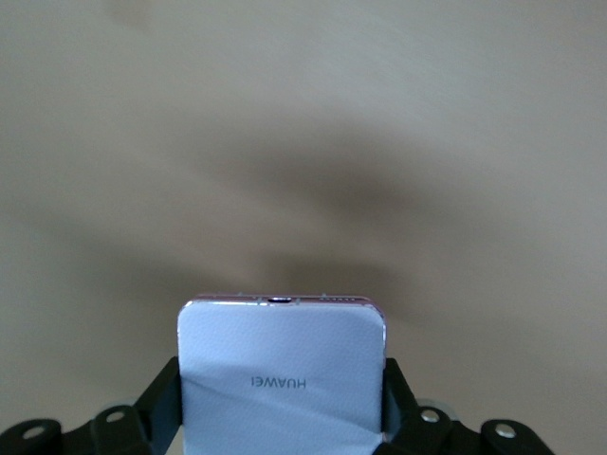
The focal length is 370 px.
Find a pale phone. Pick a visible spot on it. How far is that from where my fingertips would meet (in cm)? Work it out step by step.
Where the fingertips would meet: at (283, 370), depth ≈ 16.4 cm
Pale phone: at (281, 372), depth ≈ 12.8 cm
Forward = object depth − fingertip depth = 12.8 − 16.4 = -3.6 cm
Right of the fingertips ≈ 0.2 cm
Down from the fingertips ≈ -1.3 cm
Total distance = √(forward² + right² + down²) = √((-3.6)² + 0.2² + (-1.3)²) = 3.8 cm
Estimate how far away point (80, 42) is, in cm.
21.1
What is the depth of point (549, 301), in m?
0.223
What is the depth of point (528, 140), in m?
0.195
